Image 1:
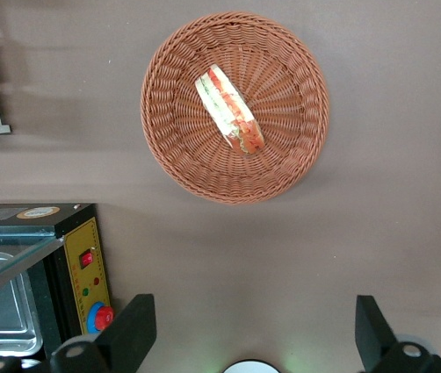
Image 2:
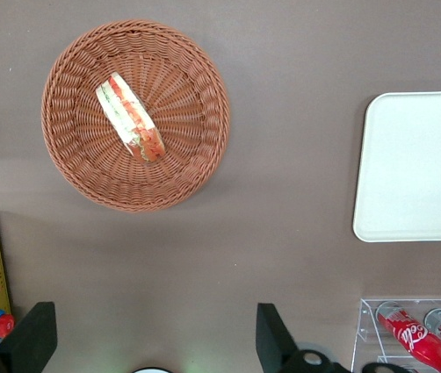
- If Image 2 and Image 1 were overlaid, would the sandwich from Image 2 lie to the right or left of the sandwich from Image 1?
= left
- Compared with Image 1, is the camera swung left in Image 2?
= no
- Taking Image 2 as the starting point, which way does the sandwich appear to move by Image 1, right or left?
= right
